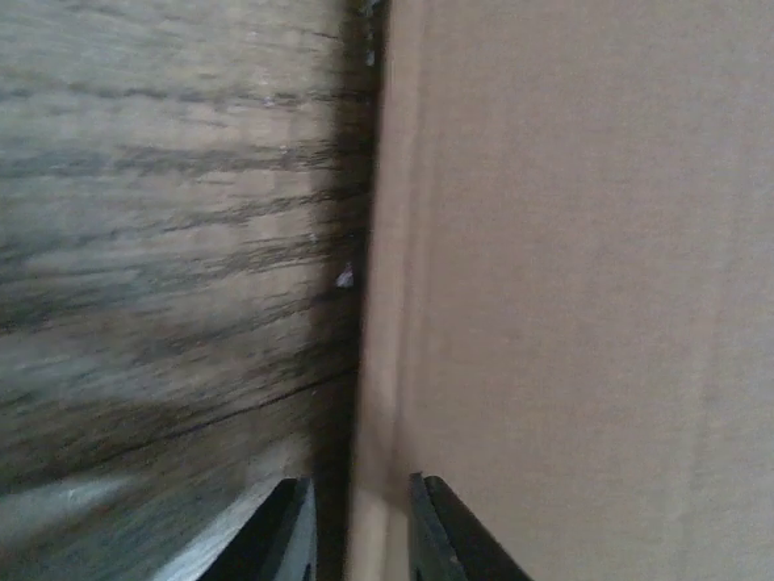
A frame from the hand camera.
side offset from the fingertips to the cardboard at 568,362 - Right: 51 millimetres
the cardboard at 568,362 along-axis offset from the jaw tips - 39 millimetres
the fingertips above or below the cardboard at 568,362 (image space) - Below
